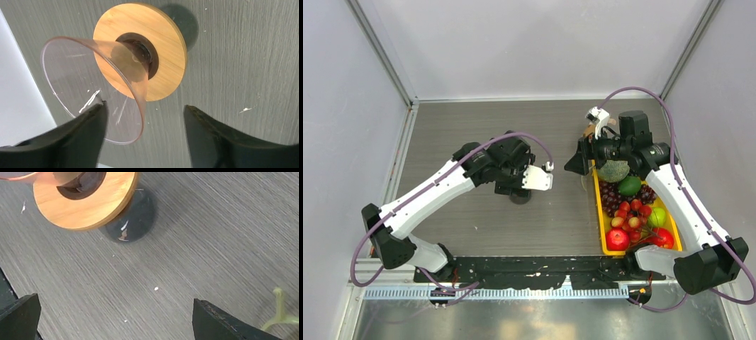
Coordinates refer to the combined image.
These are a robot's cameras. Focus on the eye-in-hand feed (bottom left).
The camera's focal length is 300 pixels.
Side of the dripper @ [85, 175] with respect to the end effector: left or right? Left.
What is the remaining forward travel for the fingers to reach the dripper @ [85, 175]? ~0.163 metres.
